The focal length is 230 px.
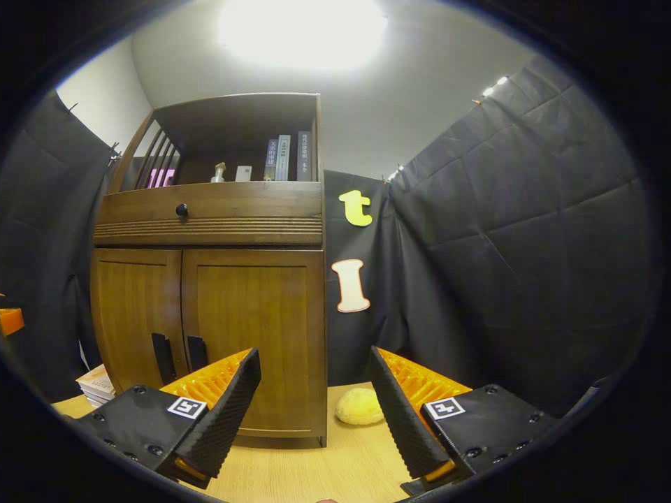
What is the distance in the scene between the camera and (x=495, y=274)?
1.982 ft

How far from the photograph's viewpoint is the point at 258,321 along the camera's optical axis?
37.0 cm

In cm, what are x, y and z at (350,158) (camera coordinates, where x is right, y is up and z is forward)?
(12.6, 79.8, 157.4)

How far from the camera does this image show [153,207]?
0.355 m

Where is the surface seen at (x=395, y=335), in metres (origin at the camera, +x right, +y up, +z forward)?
(0.342, -0.528, 1.142)

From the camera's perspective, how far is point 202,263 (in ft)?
1.195

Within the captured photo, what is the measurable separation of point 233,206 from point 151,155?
52.1cm

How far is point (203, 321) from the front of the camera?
0.345 metres

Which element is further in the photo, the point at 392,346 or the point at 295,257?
the point at 392,346

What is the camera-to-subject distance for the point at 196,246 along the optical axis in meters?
0.372

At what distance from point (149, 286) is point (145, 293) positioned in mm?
21

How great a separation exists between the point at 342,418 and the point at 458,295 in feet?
2.177

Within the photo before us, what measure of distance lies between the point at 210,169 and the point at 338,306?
3.223ft

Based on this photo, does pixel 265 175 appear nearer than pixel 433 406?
No

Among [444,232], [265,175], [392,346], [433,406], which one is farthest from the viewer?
[392,346]

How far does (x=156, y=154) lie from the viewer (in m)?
0.526

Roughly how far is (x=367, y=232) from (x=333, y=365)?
912 millimetres

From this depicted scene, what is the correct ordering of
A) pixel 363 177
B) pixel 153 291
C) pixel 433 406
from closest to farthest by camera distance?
pixel 433 406
pixel 153 291
pixel 363 177

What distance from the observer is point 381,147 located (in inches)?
59.33

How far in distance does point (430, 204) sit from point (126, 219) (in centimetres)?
116.6

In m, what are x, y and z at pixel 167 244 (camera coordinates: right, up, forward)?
(-0.330, 0.017, 0.352)

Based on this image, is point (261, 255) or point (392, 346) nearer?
point (261, 255)

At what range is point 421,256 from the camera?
1100mm
